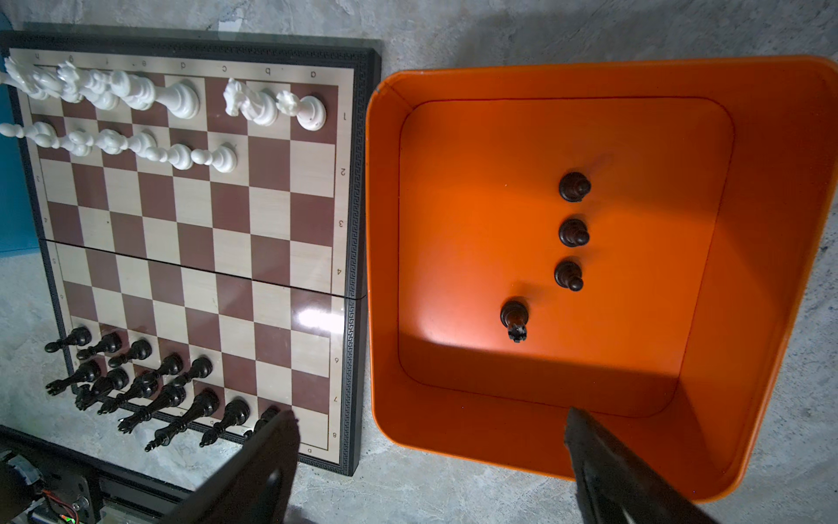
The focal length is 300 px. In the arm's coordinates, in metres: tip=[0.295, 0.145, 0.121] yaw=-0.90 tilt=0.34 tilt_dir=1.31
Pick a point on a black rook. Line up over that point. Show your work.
Black rook: pixel (514, 318)
Spot straight below the gripper: (461, 303)
Error right in the picture: about 0.034 m
Error up in the picture: about -0.002 m
Picture right, in the arm's axes = (cos(yaw), sin(yaw)) = (cos(-0.90), sin(-0.90)) = (0.622, -0.783)
Picture up, in the arm's axes = (-sin(yaw), cos(yaw)) = (0.783, 0.622)
Move = error right * picture right + error up * picture up = 0.034 * (0.622, -0.783) + (-0.002) * (0.783, 0.622) = (0.020, -0.028) m
New position = tip + move = (0.295, 0.145) + (0.020, -0.028) = (0.315, 0.117) m
Length of the move = sqrt(0.020^2 + (-0.028)^2) = 0.034 m
Lined up to begin with (within 0.02 m)? 0.034 >= 0.02, so no
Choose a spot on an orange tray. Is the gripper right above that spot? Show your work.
Orange tray: pixel (771, 181)
Spot straight below the gripper: (461, 303)
Error right in the picture: about 0.140 m
Error up in the picture: about 0.073 m
Picture right, in the arm's axes = (cos(yaw), sin(yaw)) = (cos(-0.90), sin(-0.90)) = (0.622, -0.783)
Picture up, in the arm's axes = (-sin(yaw), cos(yaw)) = (0.783, 0.622)
Move = error right * picture right + error up * picture up = 0.140 * (0.622, -0.783) + 0.073 * (0.783, 0.622) = (0.144, -0.064) m
New position = tip + move = (0.295, 0.145) + (0.144, -0.064) = (0.439, 0.081) m
Length of the move = sqrt(0.144^2 + (-0.064)^2) = 0.158 m
Lined up (within 0.02 m)? 0.158 >= 0.02, so no
